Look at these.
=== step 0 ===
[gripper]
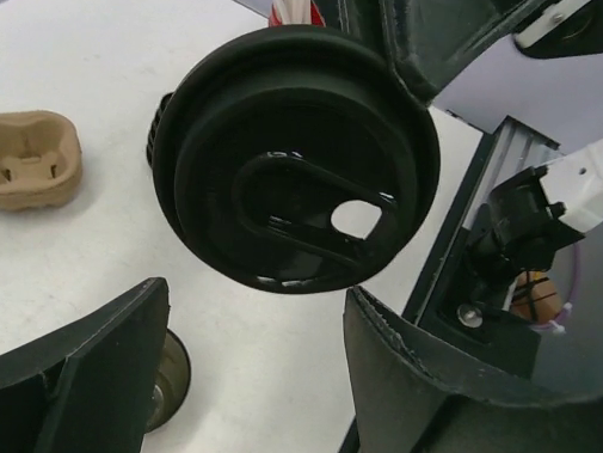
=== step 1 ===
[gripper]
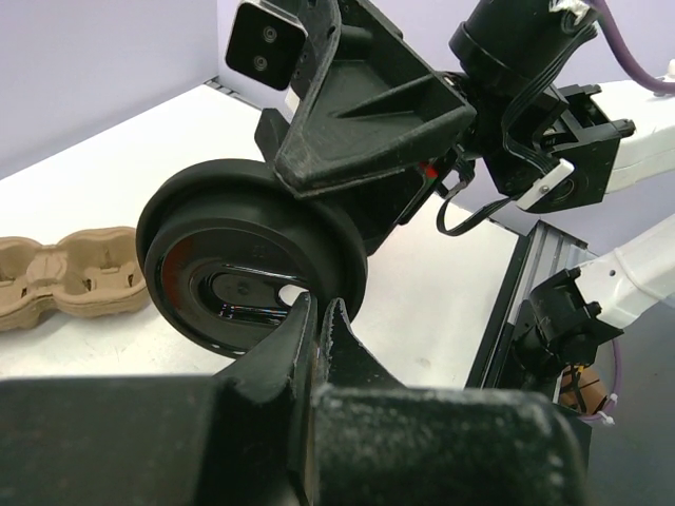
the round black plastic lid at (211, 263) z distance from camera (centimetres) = 14.4
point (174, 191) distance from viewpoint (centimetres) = 13.7
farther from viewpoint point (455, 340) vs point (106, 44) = point (106, 44)
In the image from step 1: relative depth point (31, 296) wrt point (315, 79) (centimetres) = 26.5
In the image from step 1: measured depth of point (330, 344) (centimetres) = 9.7
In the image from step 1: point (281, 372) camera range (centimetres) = 8.1
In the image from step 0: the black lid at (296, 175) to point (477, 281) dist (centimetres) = 48.8
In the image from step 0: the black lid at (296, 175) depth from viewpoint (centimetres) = 13.7
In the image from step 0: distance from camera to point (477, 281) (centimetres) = 57.0
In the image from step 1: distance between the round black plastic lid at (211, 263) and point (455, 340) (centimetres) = 46.9
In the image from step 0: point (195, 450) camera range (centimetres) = 40.7
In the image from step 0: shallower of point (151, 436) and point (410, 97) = point (410, 97)
